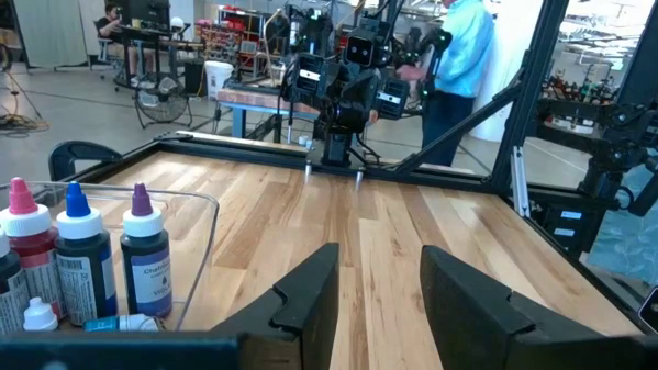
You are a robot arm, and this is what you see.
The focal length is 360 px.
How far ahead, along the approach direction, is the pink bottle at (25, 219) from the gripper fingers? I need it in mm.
Close to 131 mm.
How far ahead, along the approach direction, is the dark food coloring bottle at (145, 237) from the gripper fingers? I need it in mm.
Close to 157 mm.
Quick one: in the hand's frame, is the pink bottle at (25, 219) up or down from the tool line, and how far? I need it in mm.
The gripper's vertical error to the pink bottle at (25, 219), expressed in its own frame, is 41 mm down.
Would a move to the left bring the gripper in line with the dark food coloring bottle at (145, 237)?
yes
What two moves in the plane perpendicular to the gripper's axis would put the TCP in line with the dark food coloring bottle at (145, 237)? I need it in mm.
The gripper should go 176 mm left and 68 mm down.
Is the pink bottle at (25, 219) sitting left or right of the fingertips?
I'd say left.
